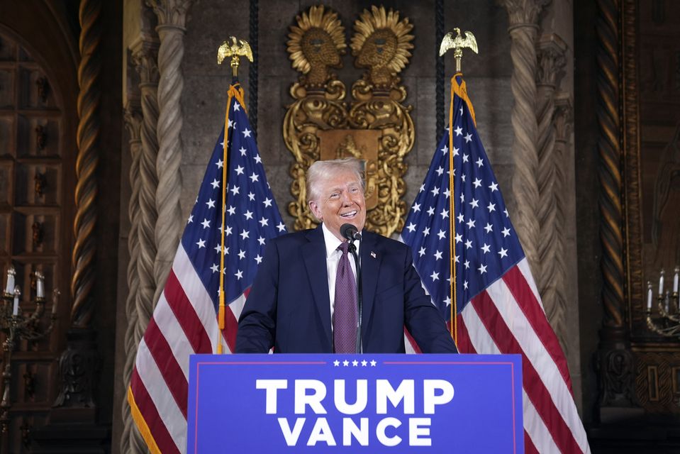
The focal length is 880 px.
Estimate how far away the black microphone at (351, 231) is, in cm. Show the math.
Opposite edges: (340, 234), (360, 234)
Physical size across the line of sight ≈ 7.2 cm
Apparent size = 360 − 340 = 20 px
Distance = focal length × physical size ÷ apparent size = 880 × 7.2 ÷ 20 = 316.8 cm
